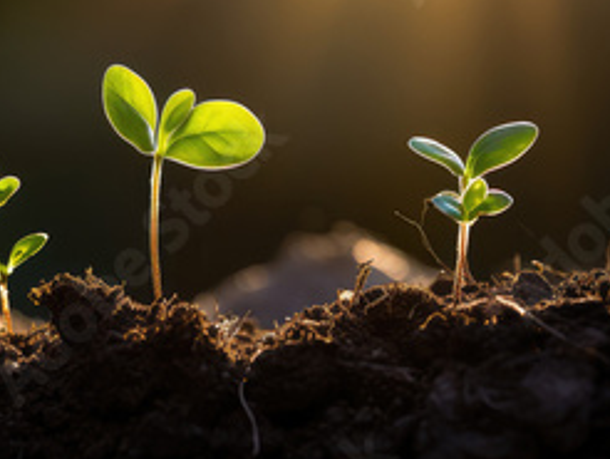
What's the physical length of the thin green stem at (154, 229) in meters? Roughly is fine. 0.03 metres
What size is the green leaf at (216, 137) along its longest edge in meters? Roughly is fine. 0.02 metres
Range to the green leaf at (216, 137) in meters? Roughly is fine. 0.21 metres
